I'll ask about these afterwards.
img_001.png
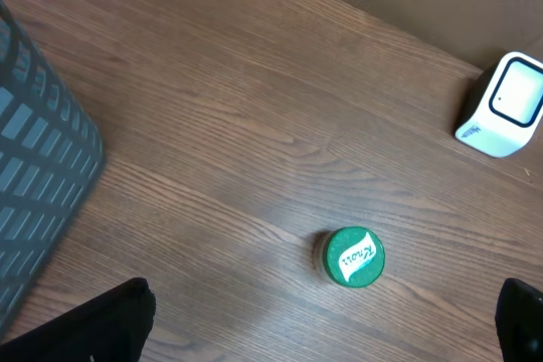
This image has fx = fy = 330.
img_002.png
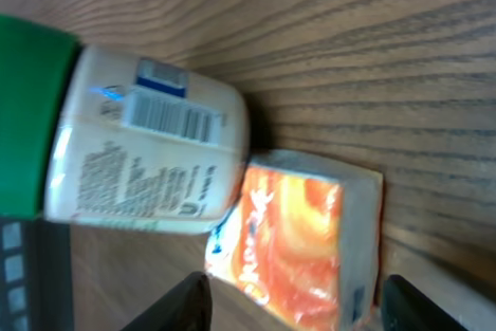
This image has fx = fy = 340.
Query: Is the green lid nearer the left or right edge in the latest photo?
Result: left
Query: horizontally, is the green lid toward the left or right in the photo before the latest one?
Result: right
